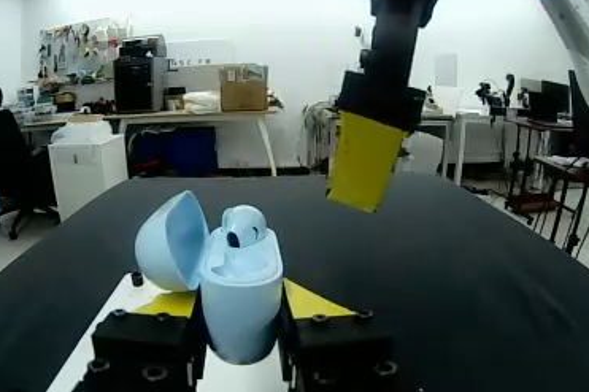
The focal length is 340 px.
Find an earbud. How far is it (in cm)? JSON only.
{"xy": [243, 224], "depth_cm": 11.3}
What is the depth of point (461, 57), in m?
2.719
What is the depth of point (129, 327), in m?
0.073
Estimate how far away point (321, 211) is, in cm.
48.7
